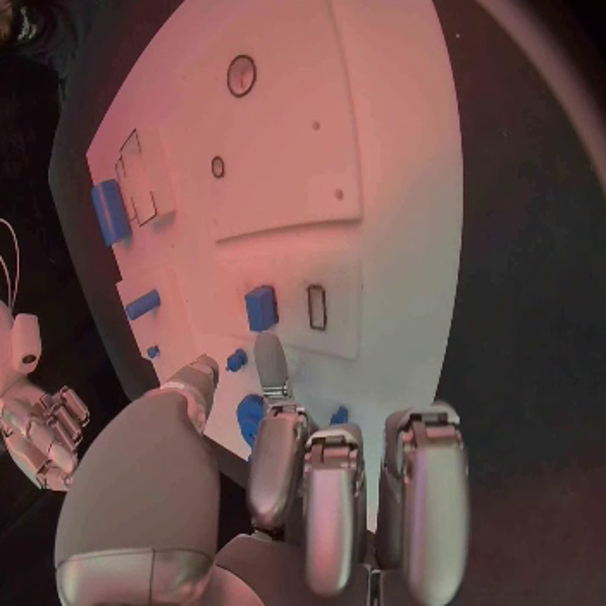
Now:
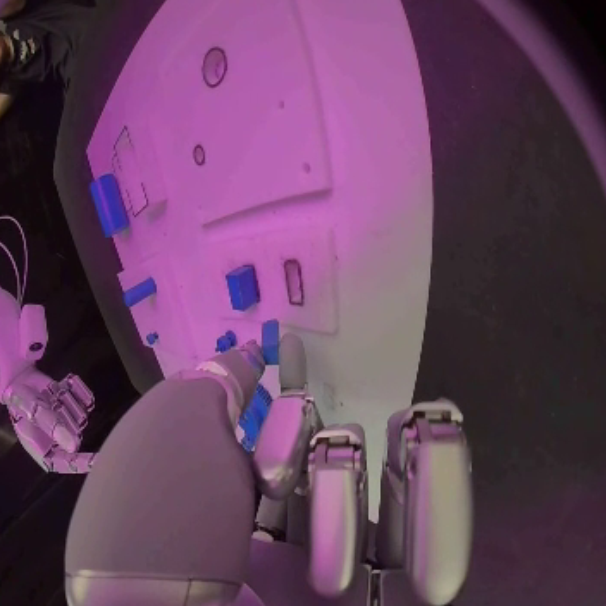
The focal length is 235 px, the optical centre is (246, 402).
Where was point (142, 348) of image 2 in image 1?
[140, 361]
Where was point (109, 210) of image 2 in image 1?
[112, 219]
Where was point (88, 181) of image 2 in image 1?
[88, 186]
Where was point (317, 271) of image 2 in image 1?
[342, 298]
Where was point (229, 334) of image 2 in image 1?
[240, 353]
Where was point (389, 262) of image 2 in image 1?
[415, 294]
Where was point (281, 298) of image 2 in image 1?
[301, 322]
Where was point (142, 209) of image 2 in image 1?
[149, 218]
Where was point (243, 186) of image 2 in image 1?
[267, 205]
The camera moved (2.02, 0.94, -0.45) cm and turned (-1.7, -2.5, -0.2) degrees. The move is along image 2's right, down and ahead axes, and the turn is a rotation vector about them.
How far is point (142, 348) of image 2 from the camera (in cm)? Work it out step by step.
Match in image 1: (140, 361)
Lens distortion: too large to triangulate
Estimated depth ~ 45.3 cm
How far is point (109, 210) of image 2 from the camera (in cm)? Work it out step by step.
Match in image 1: (112, 219)
Lens distortion: too large to triangulate
Estimated depth ~ 20.9 cm
